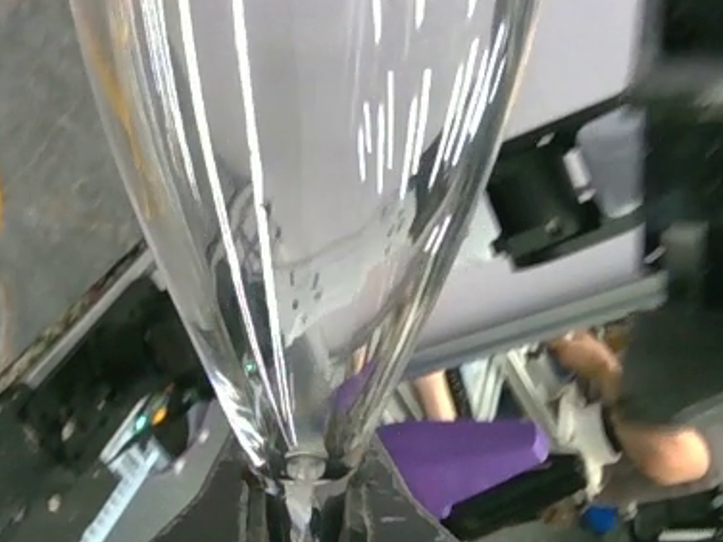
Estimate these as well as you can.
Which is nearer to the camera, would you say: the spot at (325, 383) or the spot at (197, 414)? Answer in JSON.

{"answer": "spot at (325, 383)"}

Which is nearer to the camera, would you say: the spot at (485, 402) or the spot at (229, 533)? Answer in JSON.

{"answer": "spot at (229, 533)"}

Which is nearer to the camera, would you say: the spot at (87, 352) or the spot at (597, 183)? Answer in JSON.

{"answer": "spot at (597, 183)"}

